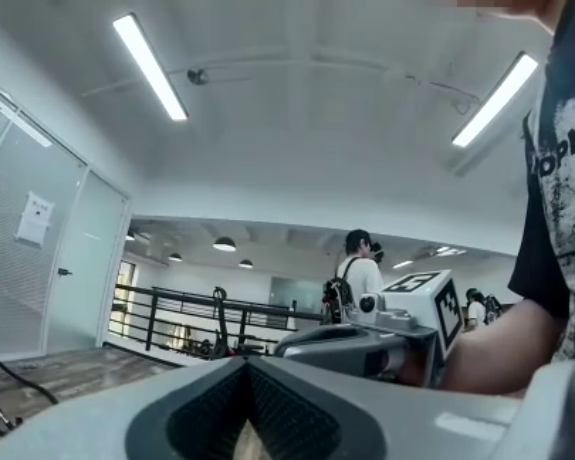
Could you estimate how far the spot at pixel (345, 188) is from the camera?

10.4 ft

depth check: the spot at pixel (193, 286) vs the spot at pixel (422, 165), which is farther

The spot at pixel (193, 286)

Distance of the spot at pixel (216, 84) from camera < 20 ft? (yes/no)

Yes

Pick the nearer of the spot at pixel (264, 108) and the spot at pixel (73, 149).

The spot at pixel (73, 149)

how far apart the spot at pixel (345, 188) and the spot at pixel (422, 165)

5.0 ft

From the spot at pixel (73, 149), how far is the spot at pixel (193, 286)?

11.7 ft

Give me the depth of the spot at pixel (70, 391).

2.8 ft

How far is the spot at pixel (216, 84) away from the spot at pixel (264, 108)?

2.4 ft

